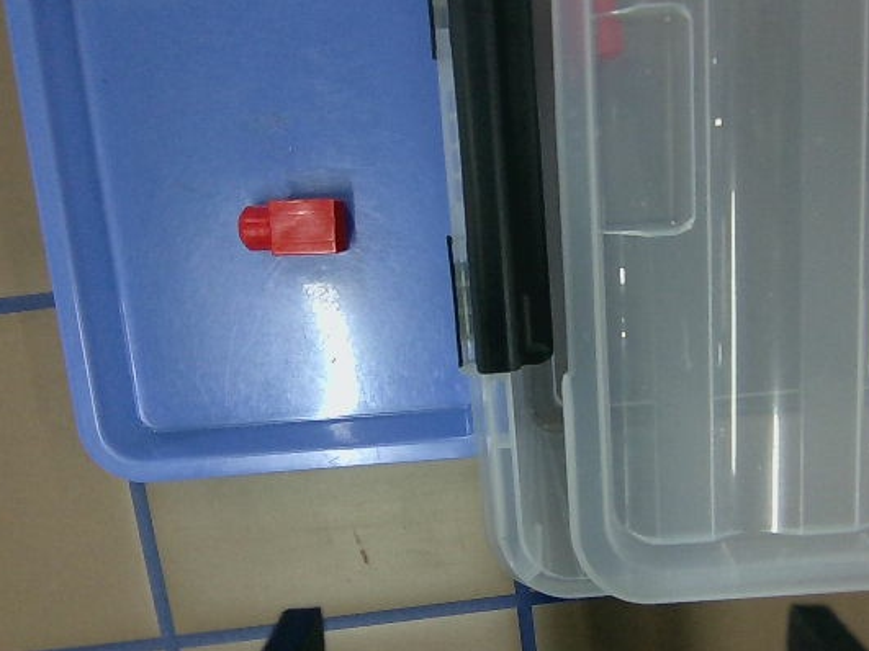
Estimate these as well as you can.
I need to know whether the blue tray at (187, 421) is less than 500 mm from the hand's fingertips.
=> Yes.
